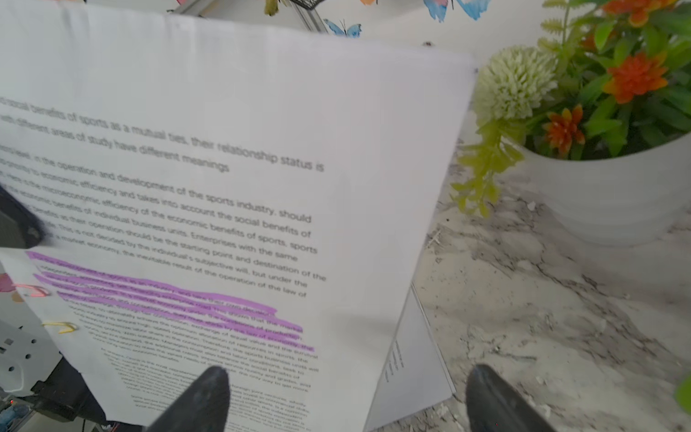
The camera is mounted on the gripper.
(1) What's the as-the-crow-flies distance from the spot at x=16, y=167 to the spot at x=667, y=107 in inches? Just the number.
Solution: 12.9
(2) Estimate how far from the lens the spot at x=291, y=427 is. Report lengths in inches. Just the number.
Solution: 7.4
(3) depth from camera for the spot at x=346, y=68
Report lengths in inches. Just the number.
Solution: 3.1
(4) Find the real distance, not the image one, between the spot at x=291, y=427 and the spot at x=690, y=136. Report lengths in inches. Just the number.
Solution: 11.2
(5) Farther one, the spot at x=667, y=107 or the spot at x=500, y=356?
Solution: spot at x=500, y=356
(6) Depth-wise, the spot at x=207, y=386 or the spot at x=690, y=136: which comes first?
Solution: spot at x=207, y=386
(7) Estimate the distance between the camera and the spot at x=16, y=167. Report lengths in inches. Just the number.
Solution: 4.5
